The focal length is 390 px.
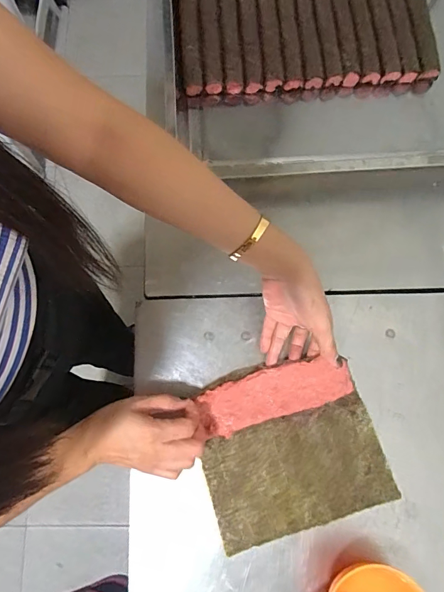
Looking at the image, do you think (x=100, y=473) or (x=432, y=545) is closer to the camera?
(x=432, y=545)

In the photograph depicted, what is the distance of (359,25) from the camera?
0.56 metres

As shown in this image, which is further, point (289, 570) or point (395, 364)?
point (395, 364)

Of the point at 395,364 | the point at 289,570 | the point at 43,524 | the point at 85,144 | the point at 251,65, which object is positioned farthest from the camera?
the point at 43,524

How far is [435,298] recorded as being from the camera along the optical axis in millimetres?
516

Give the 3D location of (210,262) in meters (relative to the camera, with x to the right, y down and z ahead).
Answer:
(-0.017, -0.046, 0.517)

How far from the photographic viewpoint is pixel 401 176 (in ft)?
1.85

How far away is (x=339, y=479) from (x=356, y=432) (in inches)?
2.19

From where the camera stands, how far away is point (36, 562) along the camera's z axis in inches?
44.29

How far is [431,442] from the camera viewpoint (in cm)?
48.5

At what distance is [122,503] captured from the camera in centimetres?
118.5

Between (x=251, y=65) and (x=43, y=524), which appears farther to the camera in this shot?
(x=43, y=524)

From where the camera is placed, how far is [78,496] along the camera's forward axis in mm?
1181

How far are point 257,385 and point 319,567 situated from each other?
19.9 centimetres

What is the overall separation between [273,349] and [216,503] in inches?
7.21

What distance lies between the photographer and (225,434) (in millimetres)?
458

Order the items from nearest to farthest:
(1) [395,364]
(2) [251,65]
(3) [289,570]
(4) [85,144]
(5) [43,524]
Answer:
1. (4) [85,144]
2. (3) [289,570]
3. (1) [395,364]
4. (2) [251,65]
5. (5) [43,524]

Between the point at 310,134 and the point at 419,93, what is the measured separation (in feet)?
0.55

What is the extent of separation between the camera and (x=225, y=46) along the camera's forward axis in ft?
1.83

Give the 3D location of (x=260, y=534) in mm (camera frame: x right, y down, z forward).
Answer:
(41, 261, 450)

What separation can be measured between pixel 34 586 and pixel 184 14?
144.8 centimetres

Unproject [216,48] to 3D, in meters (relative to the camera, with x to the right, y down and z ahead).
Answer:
(-0.008, -0.365, 0.559)

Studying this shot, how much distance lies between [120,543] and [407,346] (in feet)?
3.50
